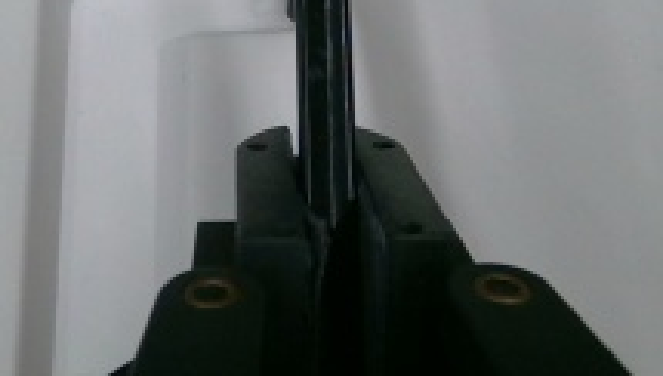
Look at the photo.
For the log: distance between the point at x=35, y=57 and the point at x=217, y=312 (inches)? A rough figure will do. Tell me briefly.
=> From the point at x=35, y=57 to the point at x=217, y=312 it is 6 inches.
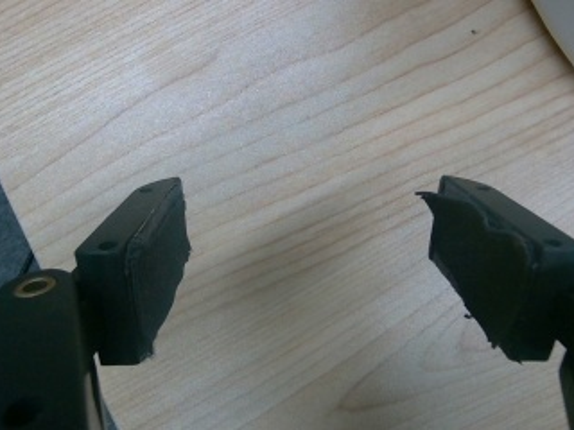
For the log: distance between the point at x=255, y=163 and the point at x=395, y=111 (inches)? A rough figure will do. Tell me briefly.
=> From the point at x=255, y=163 to the point at x=395, y=111 it is 2 inches.
